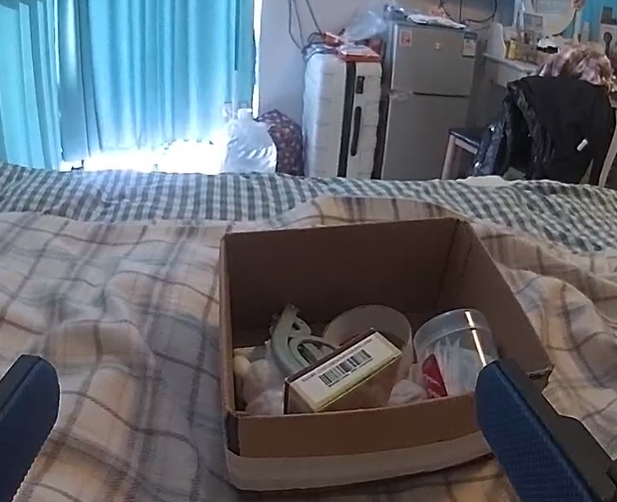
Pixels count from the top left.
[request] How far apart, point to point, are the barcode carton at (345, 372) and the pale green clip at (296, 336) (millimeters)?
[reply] 114 mm
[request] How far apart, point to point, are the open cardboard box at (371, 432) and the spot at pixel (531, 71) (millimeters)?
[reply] 2169 mm
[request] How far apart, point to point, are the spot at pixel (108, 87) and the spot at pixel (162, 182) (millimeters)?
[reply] 1875 mm
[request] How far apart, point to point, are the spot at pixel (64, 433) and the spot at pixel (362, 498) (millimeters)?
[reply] 212 mm
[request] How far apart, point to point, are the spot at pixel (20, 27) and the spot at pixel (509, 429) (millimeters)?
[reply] 1940 mm
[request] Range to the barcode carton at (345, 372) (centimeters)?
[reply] 30.5 cm
